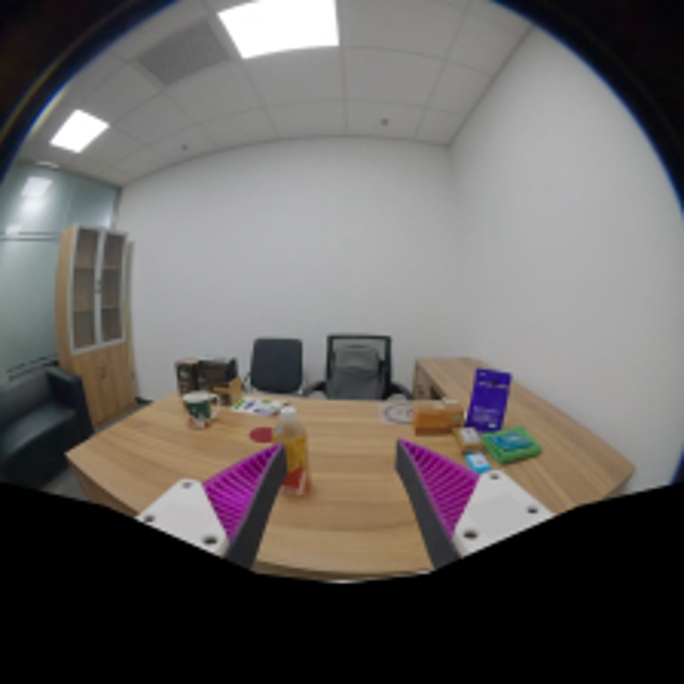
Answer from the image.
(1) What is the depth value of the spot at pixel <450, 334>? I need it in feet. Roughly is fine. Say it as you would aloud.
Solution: seven feet
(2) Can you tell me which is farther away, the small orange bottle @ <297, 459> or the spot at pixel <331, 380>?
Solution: the spot at pixel <331, 380>
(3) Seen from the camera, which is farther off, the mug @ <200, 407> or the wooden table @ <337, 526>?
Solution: the mug
